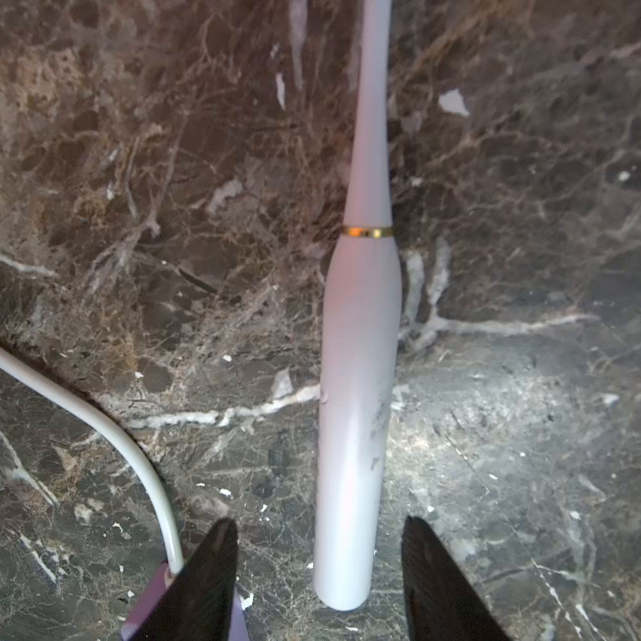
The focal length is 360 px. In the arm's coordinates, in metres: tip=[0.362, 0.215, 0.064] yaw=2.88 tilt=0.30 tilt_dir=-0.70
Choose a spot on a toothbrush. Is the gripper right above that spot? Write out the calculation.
Toothbrush: pixel (365, 276)
Spot straight below the gripper: (338, 470)
Gap right in the picture ≈ 0.005 m
Gap up in the picture ≈ 0.058 m
Picture right, in the arm's axes = (cos(yaw), sin(yaw)) = (cos(2.88), sin(2.88)) = (-0.966, 0.259)
Picture up, in the arm's axes = (-sin(yaw), cos(yaw)) = (-0.259, -0.966)
Move = gap right * picture right + gap up * picture up = 0.005 * (-0.966, 0.259) + 0.058 * (-0.259, -0.966) = (-0.020, -0.055) m
Target = tip + move = (0.362, 0.215) + (-0.020, -0.055) = (0.342, 0.160) m
Distance to move = sqrt((-0.020)^2 + (-0.055)^2) = 0.059 m
Lined up (within 0.02 m)? 0.059 >= 0.02, so no
